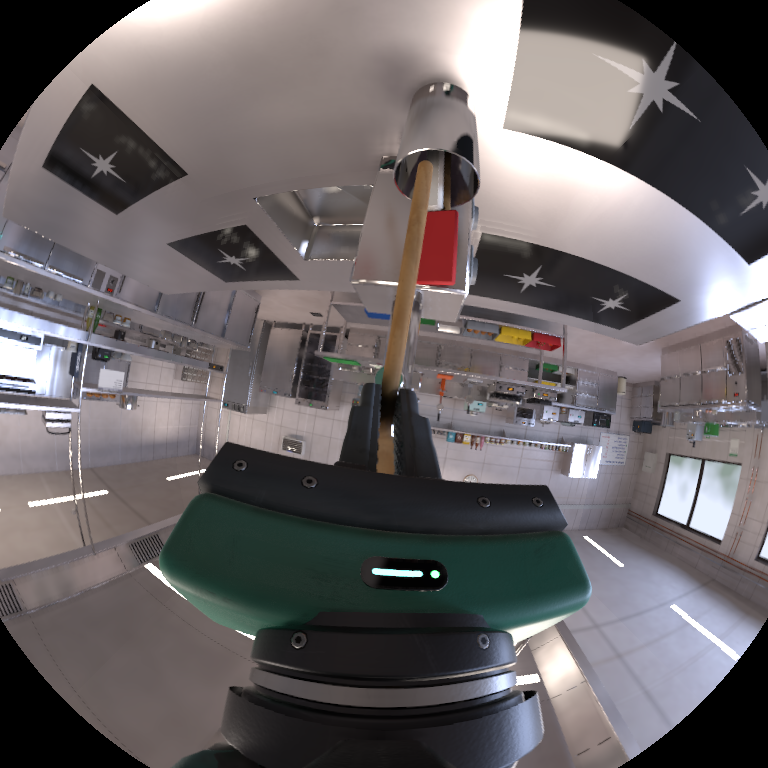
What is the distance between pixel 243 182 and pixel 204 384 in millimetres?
7308

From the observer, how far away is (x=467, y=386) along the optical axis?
10.299 ft

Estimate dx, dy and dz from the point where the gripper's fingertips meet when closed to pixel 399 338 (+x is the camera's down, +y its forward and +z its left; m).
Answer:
(-0.037, -0.007, -0.007)

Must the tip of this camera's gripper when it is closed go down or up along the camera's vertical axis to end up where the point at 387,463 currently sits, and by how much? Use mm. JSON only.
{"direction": "down", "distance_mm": 39}

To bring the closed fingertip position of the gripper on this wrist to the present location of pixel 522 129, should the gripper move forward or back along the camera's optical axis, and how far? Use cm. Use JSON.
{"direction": "forward", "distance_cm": 6.9}

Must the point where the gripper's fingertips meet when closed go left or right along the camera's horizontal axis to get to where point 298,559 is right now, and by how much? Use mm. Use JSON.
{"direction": "left", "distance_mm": 20}

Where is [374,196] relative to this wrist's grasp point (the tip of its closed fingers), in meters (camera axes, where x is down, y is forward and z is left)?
(-0.296, 0.181, 0.016)

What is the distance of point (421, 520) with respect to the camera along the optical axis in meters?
0.06

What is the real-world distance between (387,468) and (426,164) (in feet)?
0.75

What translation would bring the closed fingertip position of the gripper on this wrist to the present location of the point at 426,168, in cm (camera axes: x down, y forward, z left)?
(-17.9, -0.1, -3.1)

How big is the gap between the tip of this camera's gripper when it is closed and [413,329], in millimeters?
218

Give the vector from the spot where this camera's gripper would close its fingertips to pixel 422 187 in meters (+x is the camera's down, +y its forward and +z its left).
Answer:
(-0.155, -0.002, -0.027)

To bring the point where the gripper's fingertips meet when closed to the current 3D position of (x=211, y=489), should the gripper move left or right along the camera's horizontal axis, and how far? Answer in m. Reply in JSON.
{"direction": "left", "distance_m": 0.047}

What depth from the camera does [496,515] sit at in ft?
0.22

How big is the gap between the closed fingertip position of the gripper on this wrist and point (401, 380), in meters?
0.14

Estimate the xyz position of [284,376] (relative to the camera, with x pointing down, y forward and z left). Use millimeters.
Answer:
(-146, 5036, 1936)

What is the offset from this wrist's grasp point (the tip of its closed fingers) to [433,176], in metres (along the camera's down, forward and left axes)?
(-0.237, 0.069, -0.052)

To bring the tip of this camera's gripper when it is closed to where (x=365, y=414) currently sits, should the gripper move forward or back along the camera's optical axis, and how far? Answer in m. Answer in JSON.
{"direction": "back", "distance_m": 0.039}

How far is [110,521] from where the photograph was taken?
1.97 meters
